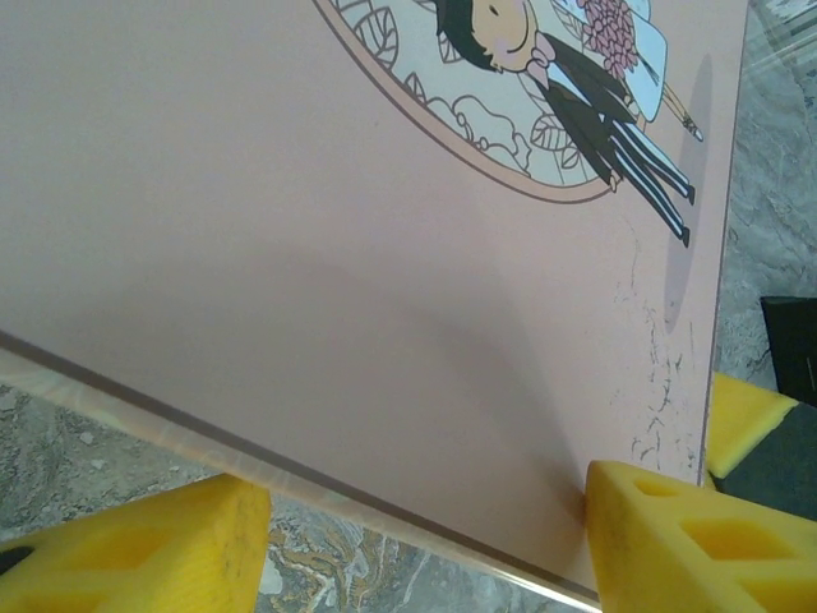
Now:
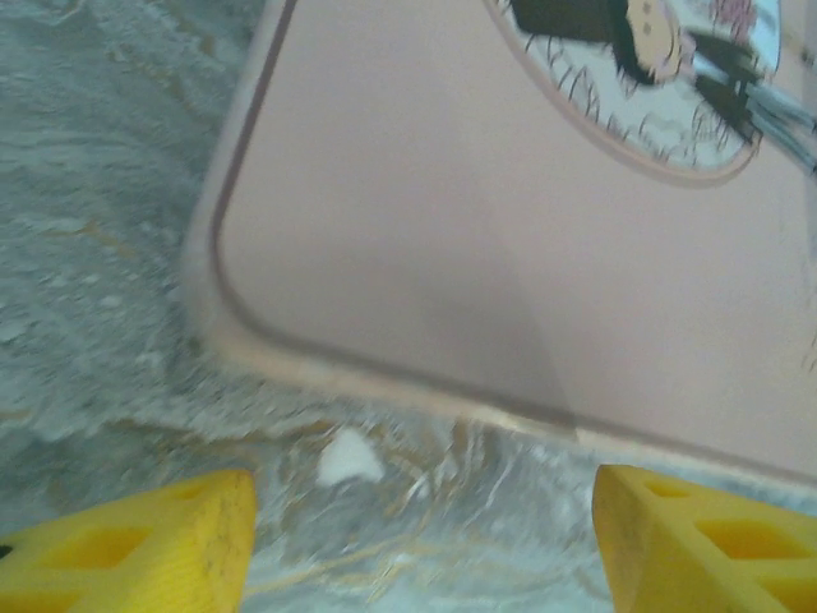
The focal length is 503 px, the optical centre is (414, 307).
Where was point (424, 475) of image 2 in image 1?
[331, 580]
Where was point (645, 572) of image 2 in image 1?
on the gripper
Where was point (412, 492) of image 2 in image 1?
[319, 599]
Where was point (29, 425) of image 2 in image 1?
out of view
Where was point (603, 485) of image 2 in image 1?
on the gripper
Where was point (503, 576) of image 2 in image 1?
out of view
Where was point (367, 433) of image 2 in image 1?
hidden
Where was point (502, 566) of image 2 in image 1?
out of view
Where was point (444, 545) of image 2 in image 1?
out of view
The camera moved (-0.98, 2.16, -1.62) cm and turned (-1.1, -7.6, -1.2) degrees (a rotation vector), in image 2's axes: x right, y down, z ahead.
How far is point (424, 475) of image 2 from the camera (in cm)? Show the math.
Match in image 1: (331, 580)
Lens distortion: small
Without the rotation = (331, 580) rotated by (1.1, 7.6, 1.2) degrees = (394, 563)
Disparity in y = 563 − 475 = 88 px
Pixels from centre = 563 − 307 = 256 px
Depth = (focal length × move down − pixels from centre × move ahead) / disparity = (503 × 2.16 − 256 × (-1.62)) / 88 = (1086.48 − (-414.72)) / 88 = 1501.2 / 88 = 17.1 cm
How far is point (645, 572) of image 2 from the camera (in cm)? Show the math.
Match in image 1: it moves with the camera, so can't triangulate
Depth by eye ≈ 7.3 cm
